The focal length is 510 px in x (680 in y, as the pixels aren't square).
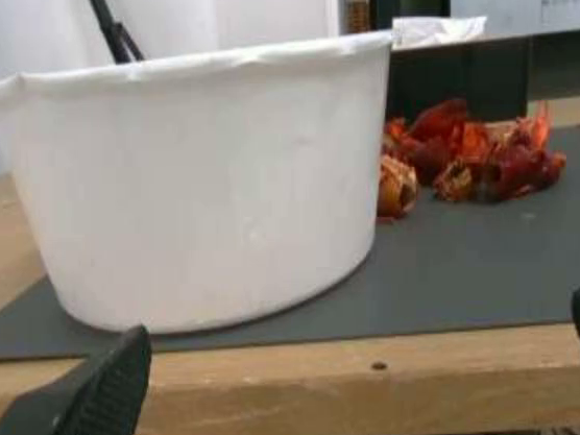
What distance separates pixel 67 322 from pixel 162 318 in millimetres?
68

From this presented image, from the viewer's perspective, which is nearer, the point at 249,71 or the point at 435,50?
the point at 249,71

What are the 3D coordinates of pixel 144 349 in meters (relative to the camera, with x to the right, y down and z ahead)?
(-0.033, 0.022, 0.114)

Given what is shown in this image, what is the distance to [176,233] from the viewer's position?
0.700 ft

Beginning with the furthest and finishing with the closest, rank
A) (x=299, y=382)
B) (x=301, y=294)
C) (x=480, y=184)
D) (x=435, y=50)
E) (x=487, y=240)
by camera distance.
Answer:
(x=435, y=50), (x=480, y=184), (x=487, y=240), (x=301, y=294), (x=299, y=382)

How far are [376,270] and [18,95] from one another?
0.17m

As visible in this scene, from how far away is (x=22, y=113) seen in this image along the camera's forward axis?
0.21m

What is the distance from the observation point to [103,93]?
19.4 cm

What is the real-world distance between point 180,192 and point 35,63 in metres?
0.80

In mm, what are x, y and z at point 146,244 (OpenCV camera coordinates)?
(-60, 9, 216)

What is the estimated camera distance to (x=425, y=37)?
0.70 meters

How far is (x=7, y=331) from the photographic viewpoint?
0.864 feet

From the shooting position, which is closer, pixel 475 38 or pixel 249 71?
pixel 249 71

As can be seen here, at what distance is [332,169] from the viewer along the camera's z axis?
0.763 feet

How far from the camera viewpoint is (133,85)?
19.2 cm

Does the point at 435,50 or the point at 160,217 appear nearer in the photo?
the point at 160,217

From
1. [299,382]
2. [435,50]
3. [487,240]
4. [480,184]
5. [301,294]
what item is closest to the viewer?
[299,382]

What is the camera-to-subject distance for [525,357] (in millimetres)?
185

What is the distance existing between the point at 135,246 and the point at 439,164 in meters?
0.26

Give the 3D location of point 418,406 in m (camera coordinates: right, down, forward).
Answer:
(0.049, 0.054, 0.189)

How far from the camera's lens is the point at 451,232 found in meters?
0.31

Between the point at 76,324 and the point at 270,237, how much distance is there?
11.1 cm

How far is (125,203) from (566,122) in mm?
573
